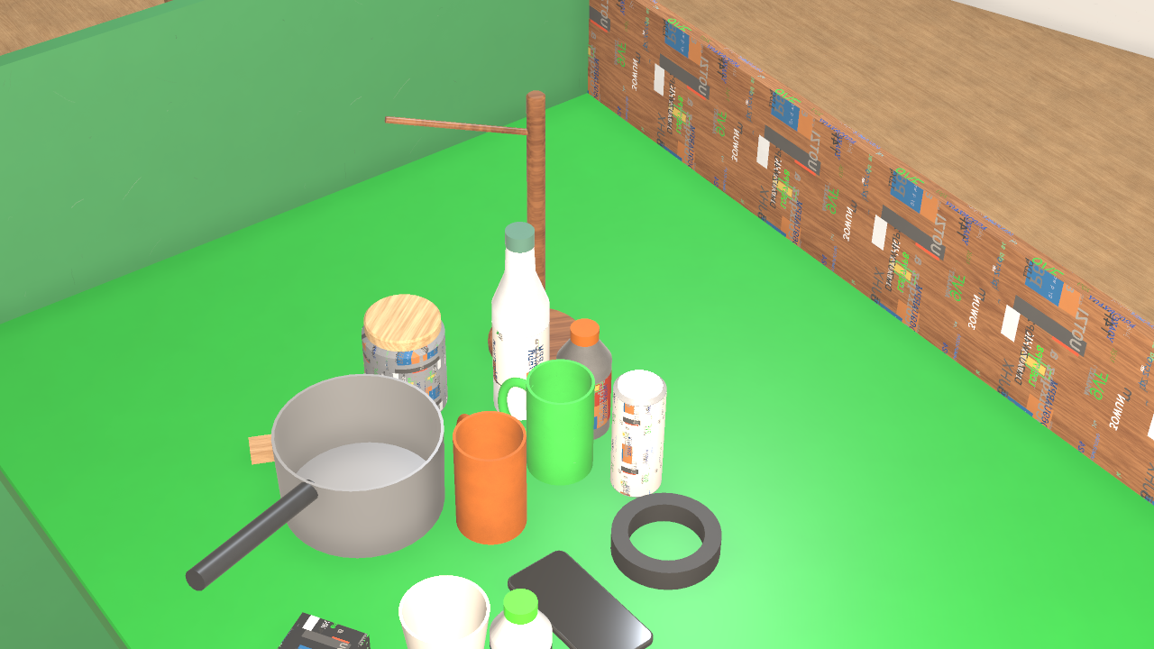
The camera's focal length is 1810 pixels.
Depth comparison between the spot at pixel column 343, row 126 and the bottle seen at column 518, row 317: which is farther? The spot at pixel column 343, row 126 is farther.
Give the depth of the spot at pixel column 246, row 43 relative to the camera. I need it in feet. Roughly 6.8 feet from the viewpoint.
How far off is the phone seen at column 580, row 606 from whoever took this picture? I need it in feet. It's roughly 5.7 feet from the lens.
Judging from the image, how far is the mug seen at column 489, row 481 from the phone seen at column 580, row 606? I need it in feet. roughly 0.5 feet
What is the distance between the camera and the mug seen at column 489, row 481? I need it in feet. The depth is 5.7 feet.
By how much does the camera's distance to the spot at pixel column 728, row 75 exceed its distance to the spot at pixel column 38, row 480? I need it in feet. It's 1.0 feet deeper.
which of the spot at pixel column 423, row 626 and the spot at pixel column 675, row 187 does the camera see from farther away The spot at pixel column 675, row 187.
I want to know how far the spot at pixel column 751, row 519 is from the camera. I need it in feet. Maybe 6.0 feet.
